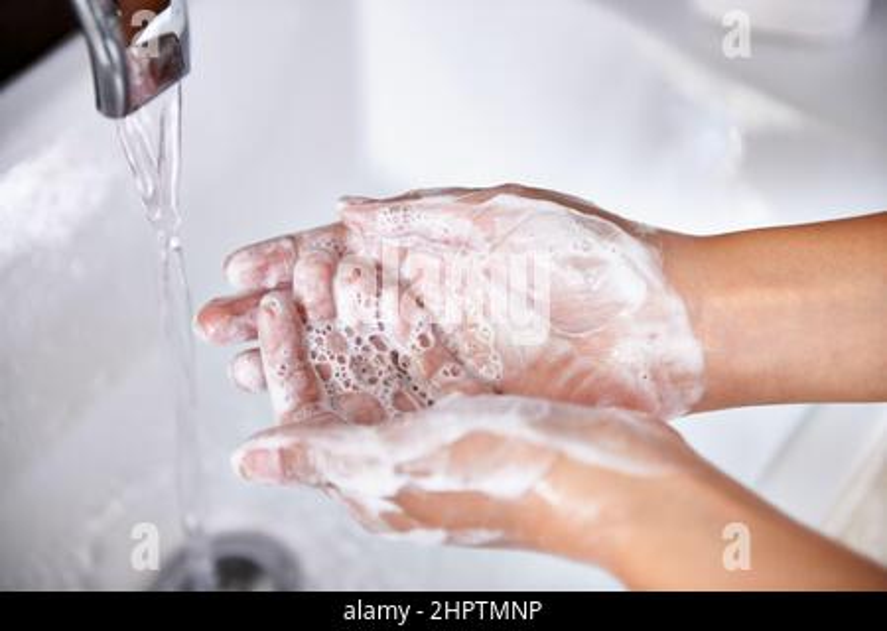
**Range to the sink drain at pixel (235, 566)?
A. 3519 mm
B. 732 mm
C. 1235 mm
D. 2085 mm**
B.

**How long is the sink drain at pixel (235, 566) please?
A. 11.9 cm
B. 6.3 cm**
B.

